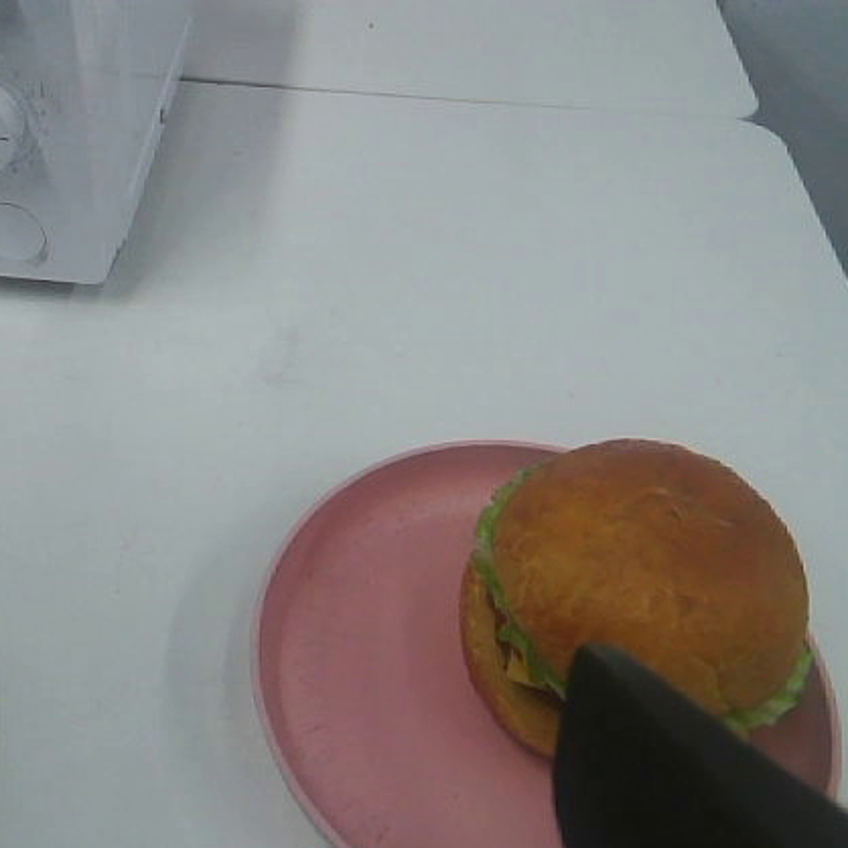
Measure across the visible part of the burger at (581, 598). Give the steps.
Actual size ≈ 12.4 cm
Edge pixels: (460, 611), (805, 576)
Apparent size = sqrt((805 - 460)^2 + (611 - 576)^2) = 347 px
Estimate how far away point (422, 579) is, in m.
0.42
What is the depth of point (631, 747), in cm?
10.9
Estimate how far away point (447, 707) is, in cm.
38.6
